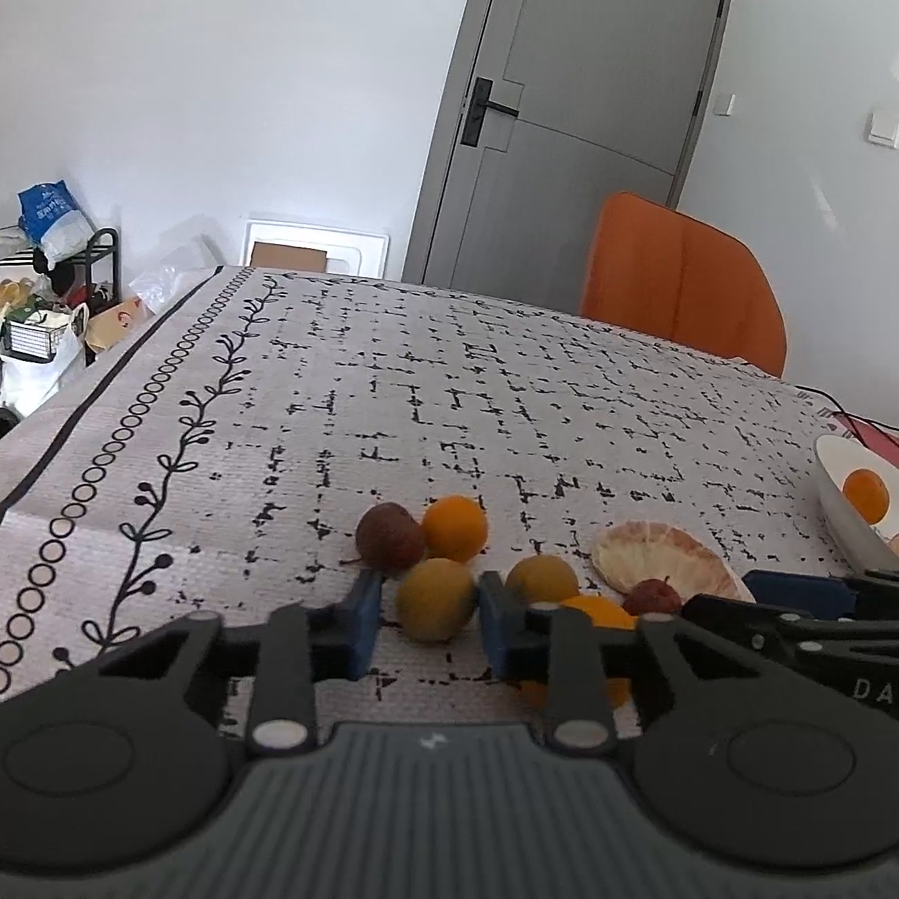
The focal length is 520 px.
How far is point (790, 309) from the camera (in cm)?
106.0
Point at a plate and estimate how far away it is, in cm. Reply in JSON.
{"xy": [846, 453], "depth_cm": 32.2}
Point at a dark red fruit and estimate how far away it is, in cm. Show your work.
Pixel: (388, 535)
Edge pixels: (381, 504), (397, 571)
Apparent size = √((397 − 381)² + (571 − 504)²) = 69 px
Real size ≈ 2.4 cm
Distance = focal length × real size ÷ apparent size = 520 × 2.4 ÷ 69 = 18.1 cm
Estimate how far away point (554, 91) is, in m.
1.298
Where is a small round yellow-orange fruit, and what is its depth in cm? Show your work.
Pixel: (454, 525)
Edge pixels: (422, 521), (487, 534)
Apparent size = √((487 − 422)² + (534 − 521)²) = 66 px
Real size ≈ 2.4 cm
Distance = focal length × real size ÷ apparent size = 520 × 2.4 ÷ 66 = 18.9 cm
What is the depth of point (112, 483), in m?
0.179
